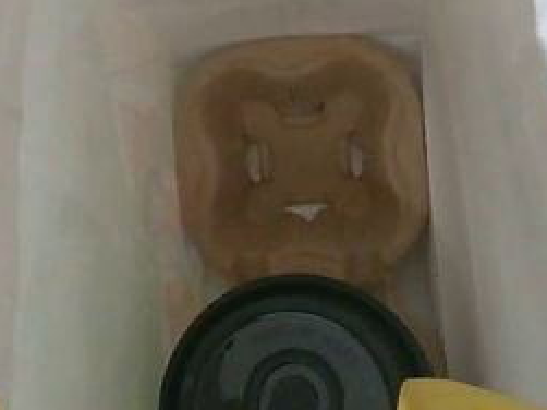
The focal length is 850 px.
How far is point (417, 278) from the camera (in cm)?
35.4
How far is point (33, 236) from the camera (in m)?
0.213
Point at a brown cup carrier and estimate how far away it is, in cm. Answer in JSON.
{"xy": [297, 129], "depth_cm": 40.5}
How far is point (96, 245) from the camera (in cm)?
26.5
